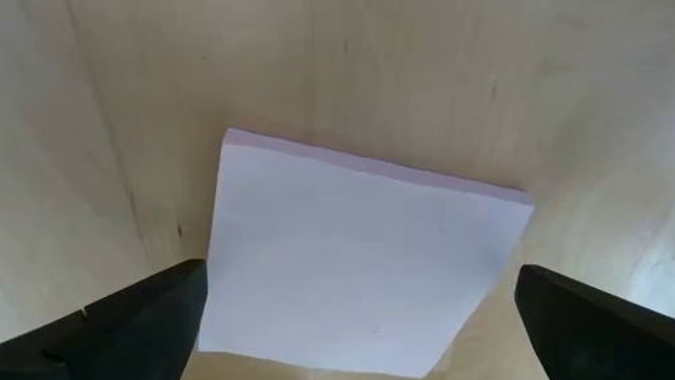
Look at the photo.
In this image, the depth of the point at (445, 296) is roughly 12.3 centimeters.
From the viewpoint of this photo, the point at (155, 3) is 8.0 centimeters away.
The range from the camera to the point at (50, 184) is 10.0 centimeters.
